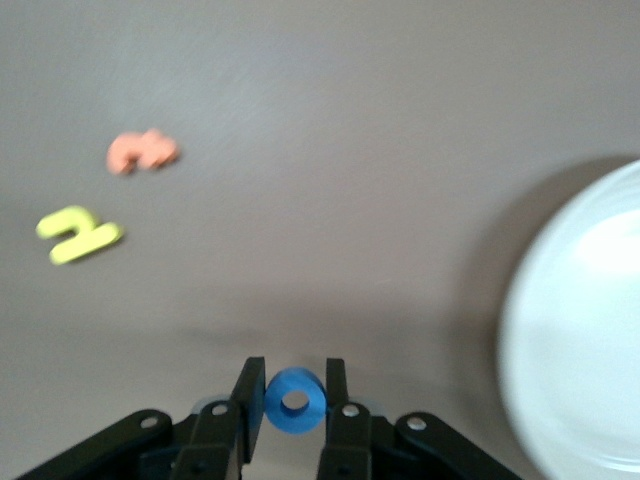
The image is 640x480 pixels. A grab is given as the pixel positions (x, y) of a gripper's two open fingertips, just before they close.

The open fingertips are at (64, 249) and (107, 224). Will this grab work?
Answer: No

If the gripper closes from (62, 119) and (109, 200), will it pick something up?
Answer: No

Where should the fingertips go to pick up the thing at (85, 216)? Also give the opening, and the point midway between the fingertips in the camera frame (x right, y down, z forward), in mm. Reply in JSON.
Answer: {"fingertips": [[62, 188], [103, 270]], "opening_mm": 46, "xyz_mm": [-123, -6, 198]}

